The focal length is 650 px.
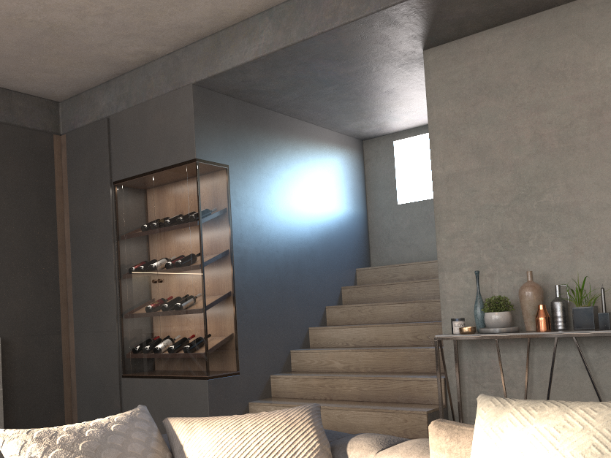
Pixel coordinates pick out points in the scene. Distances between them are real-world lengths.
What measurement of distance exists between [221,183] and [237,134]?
48 centimetres

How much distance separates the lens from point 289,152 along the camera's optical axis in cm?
574

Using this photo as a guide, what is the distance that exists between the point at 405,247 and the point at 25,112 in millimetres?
3709

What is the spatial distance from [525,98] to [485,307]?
132 centimetres

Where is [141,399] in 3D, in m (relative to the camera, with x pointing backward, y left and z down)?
(-5.00, 1.31, 1.36)

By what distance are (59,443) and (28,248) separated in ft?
13.6

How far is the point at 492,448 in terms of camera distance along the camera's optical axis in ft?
4.79

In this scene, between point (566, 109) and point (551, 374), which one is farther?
point (566, 109)

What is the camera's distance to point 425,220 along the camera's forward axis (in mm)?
6308

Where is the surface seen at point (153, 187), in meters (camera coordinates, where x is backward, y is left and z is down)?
(-5.58, 1.31, -0.36)

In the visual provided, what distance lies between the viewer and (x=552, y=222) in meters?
3.97

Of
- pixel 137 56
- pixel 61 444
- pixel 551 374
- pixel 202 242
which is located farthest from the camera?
pixel 137 56

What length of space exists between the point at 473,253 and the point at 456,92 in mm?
1080

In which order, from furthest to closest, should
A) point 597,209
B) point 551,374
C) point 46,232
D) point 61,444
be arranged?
point 46,232 > point 597,209 > point 551,374 > point 61,444

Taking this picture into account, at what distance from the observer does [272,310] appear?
5270 millimetres

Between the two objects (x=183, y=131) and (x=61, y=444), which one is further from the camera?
(x=183, y=131)

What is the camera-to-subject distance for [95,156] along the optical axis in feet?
18.1

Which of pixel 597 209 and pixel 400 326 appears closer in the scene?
pixel 597 209

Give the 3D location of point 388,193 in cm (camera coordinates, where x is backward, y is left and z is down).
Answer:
(-658, -83, -35)

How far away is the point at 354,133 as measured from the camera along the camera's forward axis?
650cm

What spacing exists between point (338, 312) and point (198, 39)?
258cm

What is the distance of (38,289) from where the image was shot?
17.8 ft

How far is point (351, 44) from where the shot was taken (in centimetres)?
439
